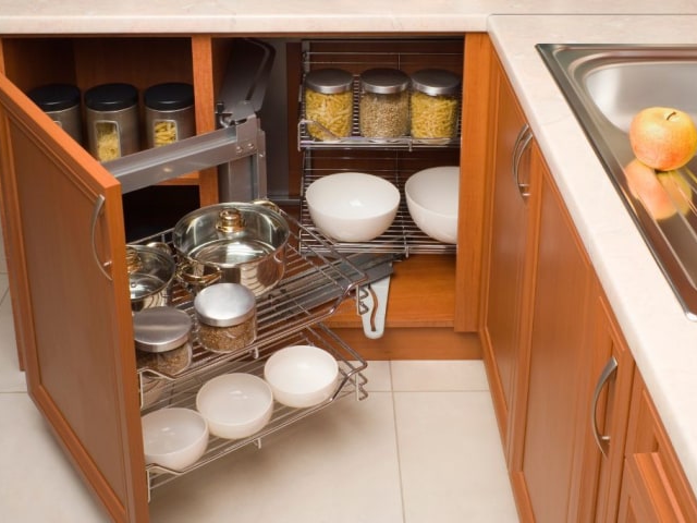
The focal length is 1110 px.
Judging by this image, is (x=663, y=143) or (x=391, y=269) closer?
(x=663, y=143)

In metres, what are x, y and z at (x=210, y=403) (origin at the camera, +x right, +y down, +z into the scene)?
(-0.27, 0.28, 2.17)

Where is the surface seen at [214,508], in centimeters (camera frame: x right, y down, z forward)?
(-26, 48, 216)

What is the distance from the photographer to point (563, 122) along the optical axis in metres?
1.67

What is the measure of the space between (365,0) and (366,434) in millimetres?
911

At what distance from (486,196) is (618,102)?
48 centimetres

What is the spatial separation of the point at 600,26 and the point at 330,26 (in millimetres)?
524

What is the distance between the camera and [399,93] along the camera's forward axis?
2.47 metres

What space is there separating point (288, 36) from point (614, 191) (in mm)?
1039

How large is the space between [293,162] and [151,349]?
1.08 meters

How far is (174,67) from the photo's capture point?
8.74 ft

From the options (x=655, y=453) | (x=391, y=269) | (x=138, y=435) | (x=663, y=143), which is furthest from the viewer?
(x=391, y=269)

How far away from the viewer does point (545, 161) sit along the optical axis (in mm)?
1683

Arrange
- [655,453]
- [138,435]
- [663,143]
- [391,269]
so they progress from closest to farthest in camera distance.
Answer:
[655,453] → [663,143] → [138,435] → [391,269]

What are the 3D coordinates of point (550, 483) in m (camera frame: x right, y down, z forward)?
(0.32, 0.35, 1.74)

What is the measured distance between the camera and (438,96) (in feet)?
8.04

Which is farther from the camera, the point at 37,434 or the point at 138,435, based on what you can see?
the point at 37,434

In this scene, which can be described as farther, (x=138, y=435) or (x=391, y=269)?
(x=391, y=269)

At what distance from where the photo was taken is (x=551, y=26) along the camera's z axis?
212 centimetres

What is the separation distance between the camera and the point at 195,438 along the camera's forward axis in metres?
2.06

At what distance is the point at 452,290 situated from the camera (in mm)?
2609

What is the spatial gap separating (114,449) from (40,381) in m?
0.43

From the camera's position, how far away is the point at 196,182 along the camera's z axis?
2.42m
